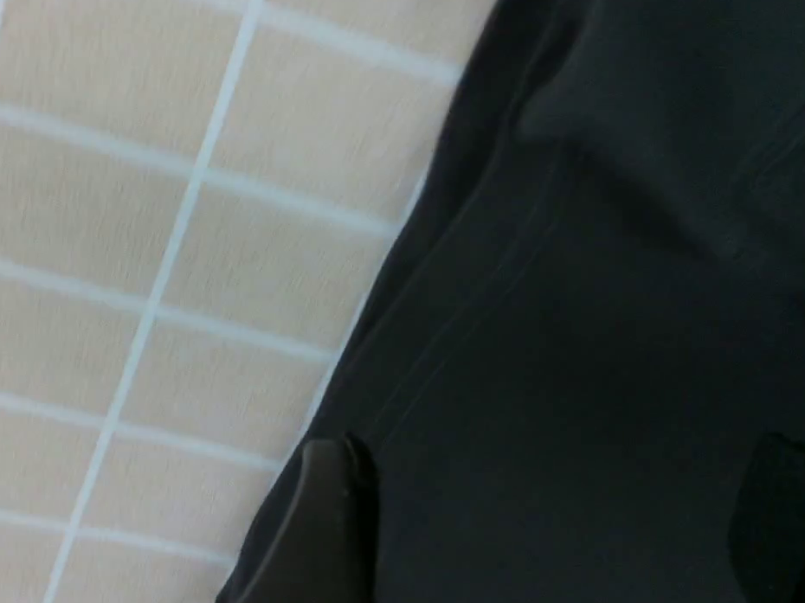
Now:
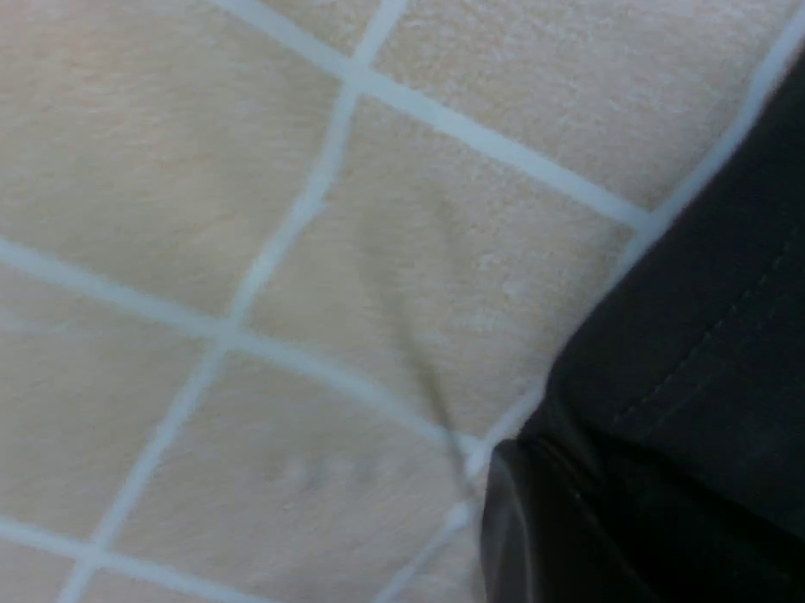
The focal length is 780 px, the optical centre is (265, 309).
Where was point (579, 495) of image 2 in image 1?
on the gripper
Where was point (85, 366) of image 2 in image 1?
[12, 549]
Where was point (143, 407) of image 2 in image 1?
[43, 564]
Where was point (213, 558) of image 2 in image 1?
out of view
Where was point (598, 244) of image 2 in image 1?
[252, 485]
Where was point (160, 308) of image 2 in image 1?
[42, 525]
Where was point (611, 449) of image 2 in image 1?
on the gripper
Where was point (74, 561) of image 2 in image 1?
out of view
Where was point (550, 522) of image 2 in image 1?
on the gripper
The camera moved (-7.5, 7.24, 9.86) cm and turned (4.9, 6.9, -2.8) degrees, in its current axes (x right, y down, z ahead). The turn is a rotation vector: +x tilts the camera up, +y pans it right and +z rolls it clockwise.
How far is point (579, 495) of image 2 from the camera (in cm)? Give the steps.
Match in image 1: it moves with the camera, so can't triangulate
Estimated depth ≈ 9.5 cm
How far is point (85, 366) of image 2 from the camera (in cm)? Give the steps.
Match in image 1: (12, 549)
Lens distortion: small
With the camera's turn undone = (12, 549) rotated by (-4.9, -6.9, 2.8) degrees = (-121, 622)
Parallax in y = 622 - 366 = 256 px
Pixels from centre = 622 - 309 = 313 px
Depth = (focal length * move down - pixels from centre * move ahead) / parallax = (780 * 7.24 - 313 * 9.86) / 256 = (5647.2 - 3086.18) / 256 = 2561.02 / 256 = 10.0 cm
